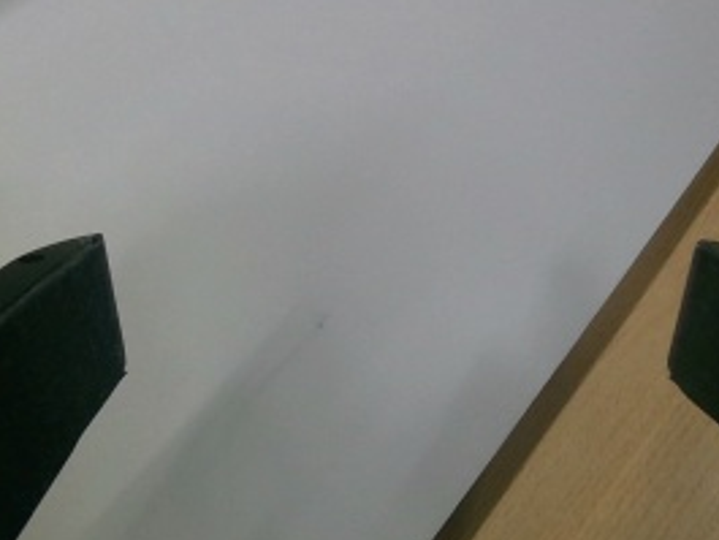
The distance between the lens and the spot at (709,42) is 165mm.
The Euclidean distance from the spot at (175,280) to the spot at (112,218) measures 26mm.
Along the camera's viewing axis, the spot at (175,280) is 137mm out.
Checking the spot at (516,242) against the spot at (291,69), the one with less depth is the spot at (516,242).
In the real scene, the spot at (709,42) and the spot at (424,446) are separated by 140mm, point to point.
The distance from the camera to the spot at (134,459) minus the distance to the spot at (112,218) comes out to -29mm.
